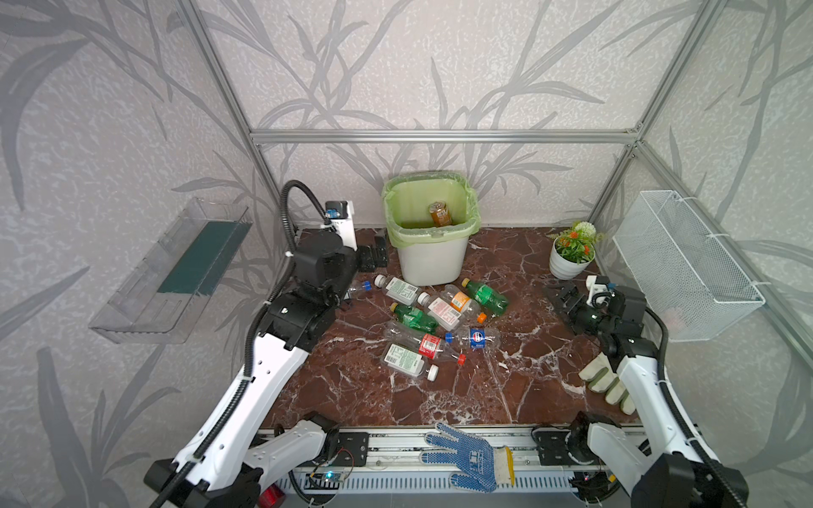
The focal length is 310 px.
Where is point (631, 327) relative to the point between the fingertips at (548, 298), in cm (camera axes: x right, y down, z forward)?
8.5, 2.8, -20.0
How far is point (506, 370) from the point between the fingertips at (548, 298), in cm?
24.1
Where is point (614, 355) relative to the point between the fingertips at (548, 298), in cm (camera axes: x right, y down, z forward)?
3.4, 7.5, -23.0
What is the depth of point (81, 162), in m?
0.517
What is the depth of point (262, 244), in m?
1.085
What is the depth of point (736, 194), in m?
0.693
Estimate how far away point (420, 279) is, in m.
1.038
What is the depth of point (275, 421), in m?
0.798
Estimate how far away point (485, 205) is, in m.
1.214
